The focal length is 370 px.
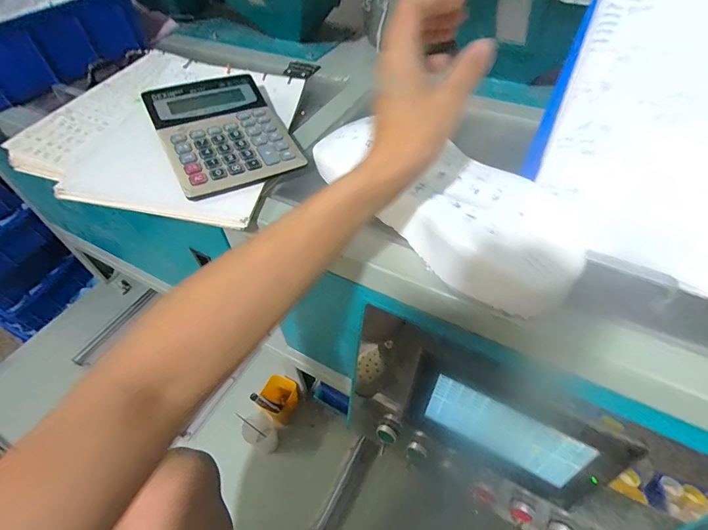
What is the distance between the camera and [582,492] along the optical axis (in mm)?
385

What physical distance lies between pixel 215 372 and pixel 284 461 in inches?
25.80

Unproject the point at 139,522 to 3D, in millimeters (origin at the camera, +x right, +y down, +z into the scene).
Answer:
(-220, 265, 380)

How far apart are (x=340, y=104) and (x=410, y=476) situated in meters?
0.740

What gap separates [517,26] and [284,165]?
32.8cm

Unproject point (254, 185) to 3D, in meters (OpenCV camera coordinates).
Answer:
(-0.114, -0.091, 0.423)

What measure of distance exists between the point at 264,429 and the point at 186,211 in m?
0.536

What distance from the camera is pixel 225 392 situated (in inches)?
33.56

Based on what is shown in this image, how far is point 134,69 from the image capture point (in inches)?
22.02

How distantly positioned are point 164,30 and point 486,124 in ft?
2.179

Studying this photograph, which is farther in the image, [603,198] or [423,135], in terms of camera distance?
[603,198]

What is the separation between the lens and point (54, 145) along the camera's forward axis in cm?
44.5

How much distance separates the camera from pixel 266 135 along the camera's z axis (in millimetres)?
451

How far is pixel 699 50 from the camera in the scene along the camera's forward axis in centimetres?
30.3

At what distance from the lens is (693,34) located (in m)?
0.301

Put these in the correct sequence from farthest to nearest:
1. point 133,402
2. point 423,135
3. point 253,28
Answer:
point 253,28
point 423,135
point 133,402

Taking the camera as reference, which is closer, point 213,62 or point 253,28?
point 213,62

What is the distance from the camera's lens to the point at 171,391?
0.232 meters

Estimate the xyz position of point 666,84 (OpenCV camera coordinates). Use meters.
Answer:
(0.271, -0.157, 0.321)

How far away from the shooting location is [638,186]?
1.154ft

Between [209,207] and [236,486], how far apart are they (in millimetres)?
658

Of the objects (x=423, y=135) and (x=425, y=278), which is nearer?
(x=423, y=135)

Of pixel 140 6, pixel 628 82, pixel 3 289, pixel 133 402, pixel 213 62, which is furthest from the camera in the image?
pixel 3 289
